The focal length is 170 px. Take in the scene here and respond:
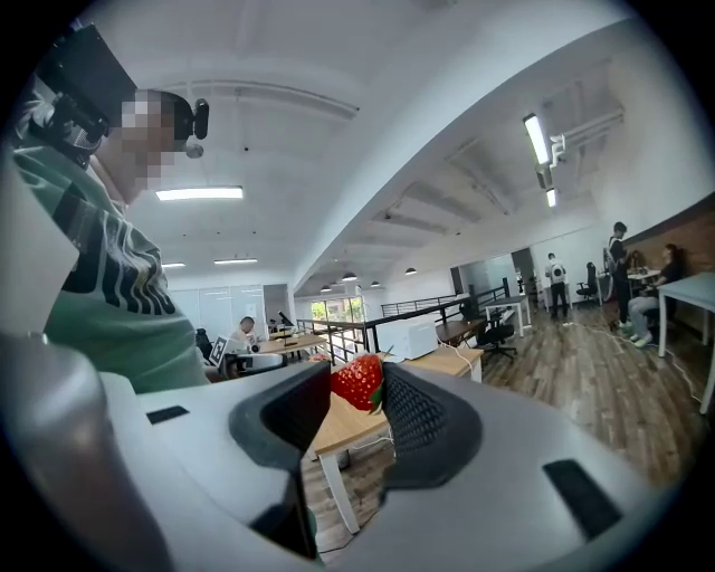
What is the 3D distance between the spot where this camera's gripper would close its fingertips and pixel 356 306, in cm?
687.6

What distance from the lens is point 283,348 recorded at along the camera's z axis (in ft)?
7.194

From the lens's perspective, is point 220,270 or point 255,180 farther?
point 220,270

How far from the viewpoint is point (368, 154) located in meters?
1.466

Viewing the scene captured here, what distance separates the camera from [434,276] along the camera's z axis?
6.846 m

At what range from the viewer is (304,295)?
6.407 meters

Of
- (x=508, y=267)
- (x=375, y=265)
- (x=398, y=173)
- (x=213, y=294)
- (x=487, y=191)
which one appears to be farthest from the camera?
(x=375, y=265)

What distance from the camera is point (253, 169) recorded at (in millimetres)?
2277

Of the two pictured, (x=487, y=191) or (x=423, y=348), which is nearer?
(x=423, y=348)

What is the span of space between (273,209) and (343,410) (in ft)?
13.626

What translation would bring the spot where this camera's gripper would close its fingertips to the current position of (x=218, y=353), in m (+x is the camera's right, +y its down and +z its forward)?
(-0.278, 0.099, 0.159)

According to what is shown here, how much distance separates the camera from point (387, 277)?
8113 mm

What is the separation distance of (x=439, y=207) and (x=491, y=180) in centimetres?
155.2

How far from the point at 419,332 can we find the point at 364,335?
78.9 centimetres

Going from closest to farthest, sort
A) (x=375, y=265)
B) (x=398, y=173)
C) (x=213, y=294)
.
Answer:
(x=398, y=173) → (x=213, y=294) → (x=375, y=265)

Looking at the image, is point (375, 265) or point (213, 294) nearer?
point (213, 294)

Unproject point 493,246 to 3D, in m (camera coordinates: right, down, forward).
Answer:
(4.898, -1.183, 5.093)

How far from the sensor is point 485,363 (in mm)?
2019

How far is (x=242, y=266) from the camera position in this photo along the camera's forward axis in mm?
5032

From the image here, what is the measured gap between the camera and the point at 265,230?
439.3 cm

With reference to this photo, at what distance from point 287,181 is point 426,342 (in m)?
3.417

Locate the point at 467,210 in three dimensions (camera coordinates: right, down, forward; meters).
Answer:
(3.593, -2.255, 4.749)

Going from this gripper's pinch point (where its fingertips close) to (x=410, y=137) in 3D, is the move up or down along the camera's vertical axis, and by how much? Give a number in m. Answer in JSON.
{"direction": "up", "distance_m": 1.079}

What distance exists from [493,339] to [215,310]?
6.996m

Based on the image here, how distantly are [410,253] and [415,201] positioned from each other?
3912 mm

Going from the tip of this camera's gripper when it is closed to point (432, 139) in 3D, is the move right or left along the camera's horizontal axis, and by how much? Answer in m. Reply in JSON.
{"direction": "right", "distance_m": 0.476}

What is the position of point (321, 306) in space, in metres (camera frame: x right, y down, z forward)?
(-1.519, 1.129, 6.647)
